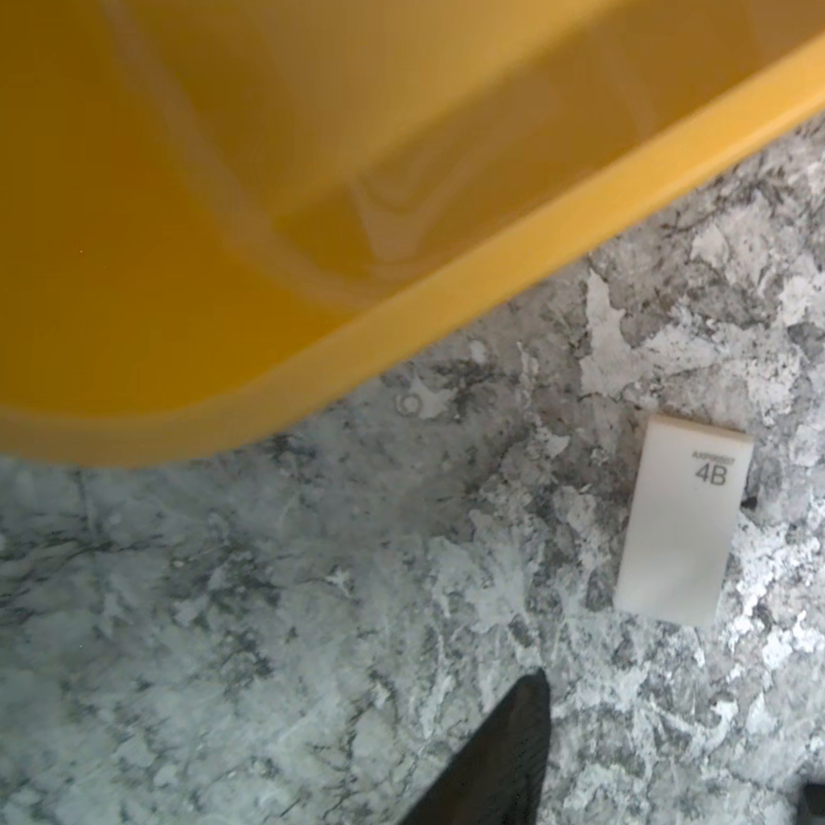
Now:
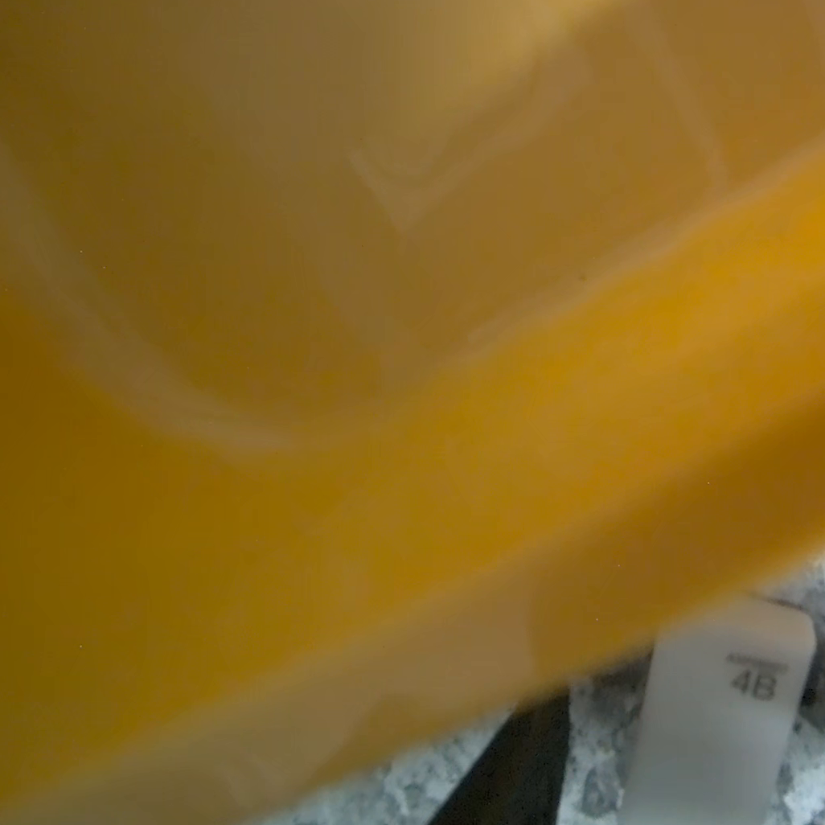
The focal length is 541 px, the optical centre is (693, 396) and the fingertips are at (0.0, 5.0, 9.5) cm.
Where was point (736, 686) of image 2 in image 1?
[698, 476]
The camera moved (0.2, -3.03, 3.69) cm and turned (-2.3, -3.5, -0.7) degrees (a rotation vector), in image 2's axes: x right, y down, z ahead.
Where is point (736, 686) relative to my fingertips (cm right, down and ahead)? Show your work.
Match in image 1: (698, 476)
Lens distortion: small
With the camera's turn undone = (698, 476) rotated by (2.3, 3.5, 0.7) degrees = (730, 454)
Disparity in y = 454 - 686 = -232 px
Pixels from centre = 454 - 396 = 58 px
Depth = (focal length × move down - pixels from centre × move ahead) / disparity = (541 × (-3.03) - 58 × 3.69) / (-232) = (-1639.23 - 214.02) / (-232) = -1853.25 / (-232) = 8.0 cm
Right of the camera ≈ 0.6 cm
Down from the camera ≈ 4.0 cm
From the fingertips = (right, down, depth) - fingertips = (0.6, 4.0, 8.0) - (0.0, 5.0, 9.5) = (0.6, -1.0, -1.5) cm
Would the fingertips close on that exact spot? maybe
